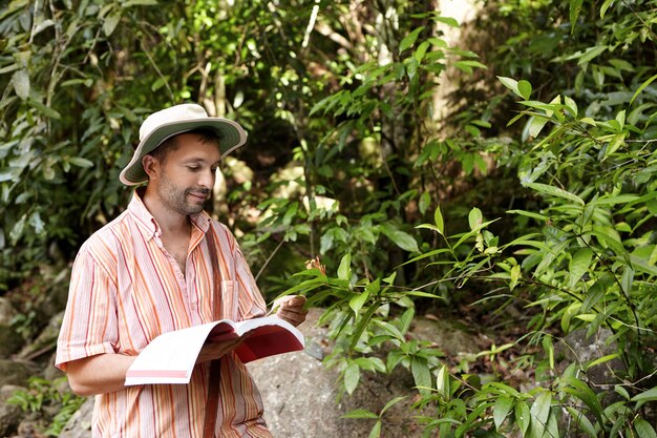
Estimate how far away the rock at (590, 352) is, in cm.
377.0
